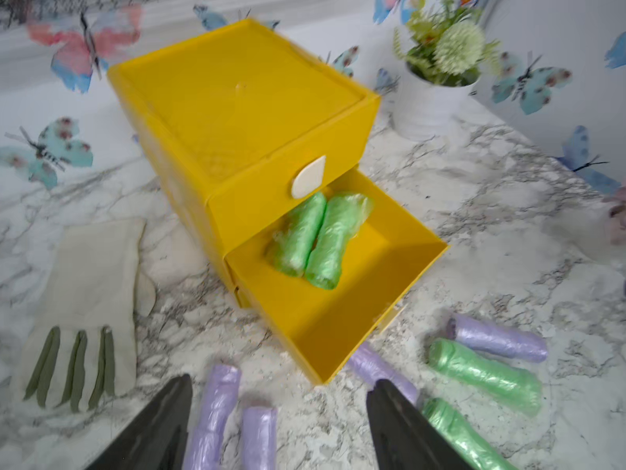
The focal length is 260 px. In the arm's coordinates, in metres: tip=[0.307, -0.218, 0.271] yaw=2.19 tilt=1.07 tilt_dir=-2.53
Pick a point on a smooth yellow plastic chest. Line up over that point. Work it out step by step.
Smooth yellow plastic chest: pixel (237, 108)
Spot straight below the gripper: (273, 418)
Gap right in the image ≈ -0.035 m
Gap up in the image ≈ 0.215 m
Image right, in the arm's axes = (cos(yaw), sin(yaw)) = (cos(2.19), sin(2.19)) = (-0.580, 0.814)
Image up, in the arm's axes = (-sin(yaw), cos(yaw)) = (-0.814, -0.580)
Move = gap right × image right + gap up × image up = -0.035 × (-0.580, 0.814) + 0.215 × (-0.814, -0.580) = (-0.155, -0.153) m
Goal = tip + move = (0.307, -0.218) + (-0.155, -0.153) = (0.152, -0.371) m
Distance to move = √((-0.155)² + (-0.153)²) = 0.218 m
Lined up before the move (within 0.02 m)? 0.218 ≥ 0.02, so no
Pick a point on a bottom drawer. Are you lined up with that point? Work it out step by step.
Bottom drawer: pixel (320, 322)
Spot straight below the gripper: (273, 418)
Gap right in the image ≈ 0.052 m
Gap up in the image ≈ 0.083 m
Image right, in the arm's axes = (cos(yaw), sin(yaw)) = (cos(2.19), sin(2.19)) = (-0.580, 0.814)
Image up, in the arm's axes = (-sin(yaw), cos(yaw)) = (-0.814, -0.580)
Move = gap right × image right + gap up × image up = 0.052 × (-0.580, 0.814) + 0.083 × (-0.814, -0.580) = (-0.098, -0.006) m
Goal = tip + move = (0.307, -0.218) + (-0.098, -0.006) = (0.209, -0.224) m
Distance to move = √((-0.098)² + (-0.006)²) = 0.098 m
Lined up (within 0.02 m)? 0.098 ≥ 0.02, so no
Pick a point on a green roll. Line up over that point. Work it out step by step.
Green roll: pixel (511, 384)
Spot straight below the gripper: (273, 418)
Gap right in the image ≈ 0.269 m
Gap up in the image ≈ 0.029 m
Image right, in the arm's axes = (cos(yaw), sin(yaw)) = (cos(2.19), sin(2.19)) = (-0.580, 0.814)
Image up, in the arm's axes = (-sin(yaw), cos(yaw)) = (-0.814, -0.580)
Move = gap right × image right + gap up × image up = 0.269 × (-0.580, 0.814) + 0.029 × (-0.814, -0.580) = (-0.180, 0.202) m
Goal = tip + move = (0.307, -0.218) + (-0.180, 0.202) = (0.127, -0.016) m
Distance to move = √((-0.180)² + 0.202²) = 0.271 m
Lined up before the move (within 0.02 m)? 0.271 ≥ 0.02, so no
